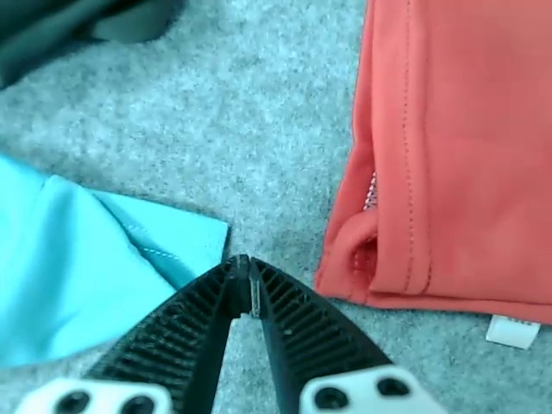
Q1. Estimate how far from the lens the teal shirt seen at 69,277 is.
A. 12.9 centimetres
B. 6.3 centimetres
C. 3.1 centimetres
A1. A. 12.9 centimetres

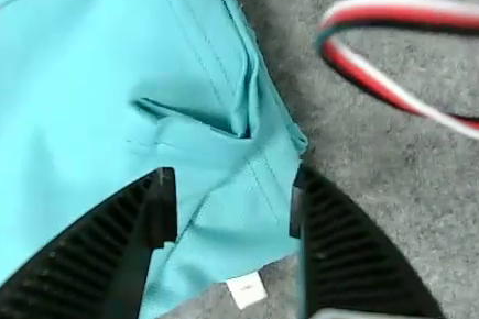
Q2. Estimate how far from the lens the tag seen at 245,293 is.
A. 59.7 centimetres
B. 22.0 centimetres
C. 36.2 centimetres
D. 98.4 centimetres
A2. B. 22.0 centimetres

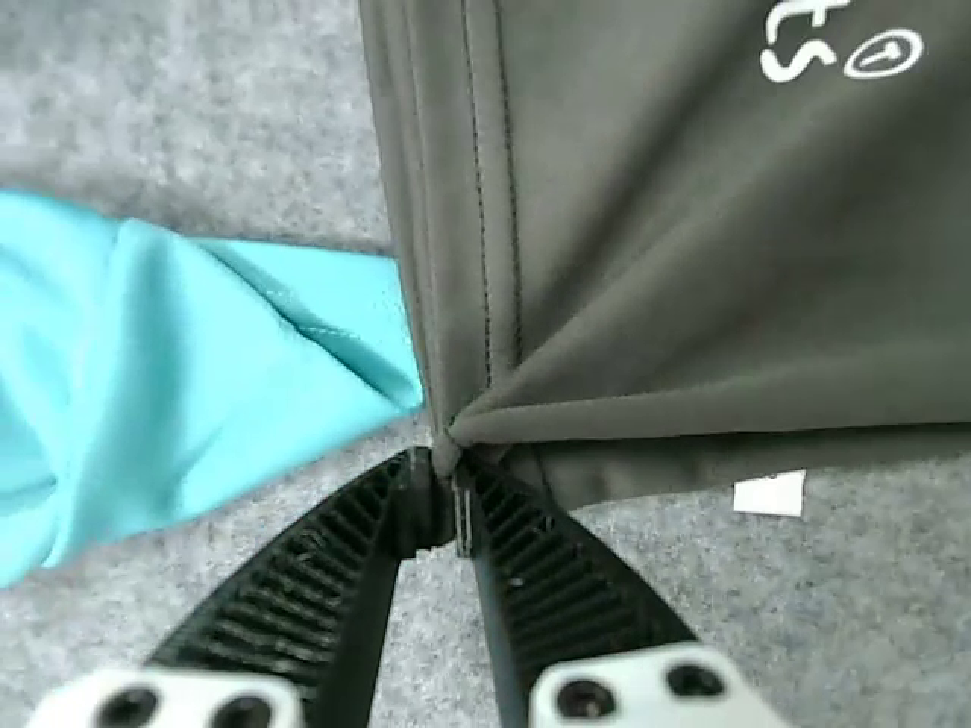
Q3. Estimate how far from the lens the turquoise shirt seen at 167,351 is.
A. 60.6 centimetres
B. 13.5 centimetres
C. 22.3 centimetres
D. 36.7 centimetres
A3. B. 13.5 centimetres

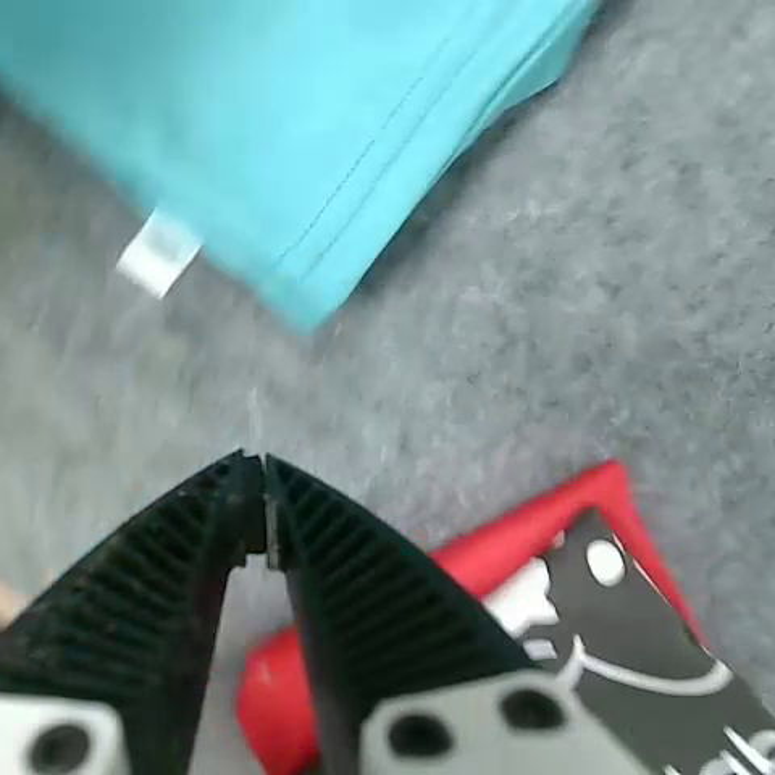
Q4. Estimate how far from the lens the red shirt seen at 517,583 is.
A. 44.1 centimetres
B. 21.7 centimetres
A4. B. 21.7 centimetres

